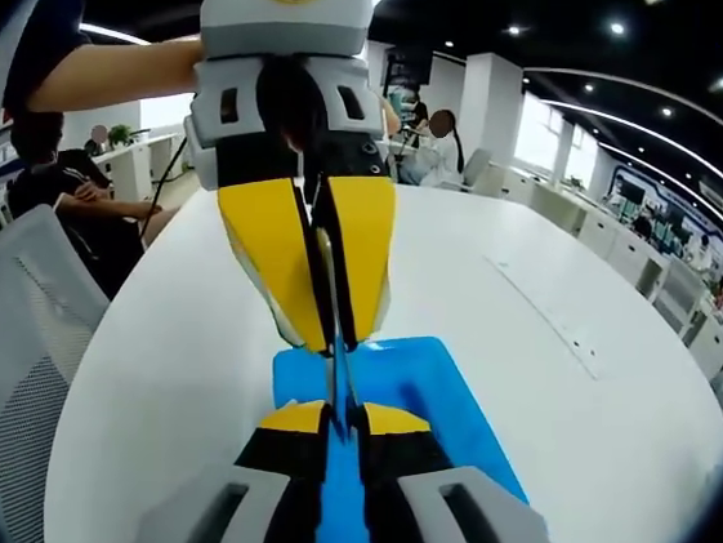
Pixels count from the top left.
- pixel <481, 392> depth from viewpoint (inches): 9
- range to pixel <443, 178> (inches): 79
- pixel <240, 195> z distance from camera (inches): 3
- real distance pixel <155, 181> to pixel <240, 195> (inches): 174
- lens-to-pixel <297, 373> distance (inches): 7
- dist pixel <532, 194> to pixel <443, 178> (inches): 52
- pixel <532, 194> camera distance (inches): 98
